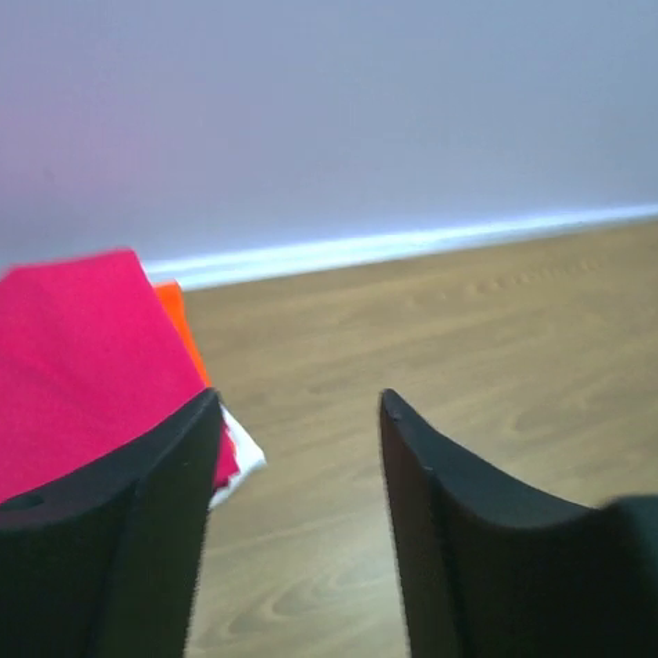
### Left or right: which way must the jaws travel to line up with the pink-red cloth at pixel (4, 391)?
left

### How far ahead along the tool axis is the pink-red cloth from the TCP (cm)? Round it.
about 13 centimetres

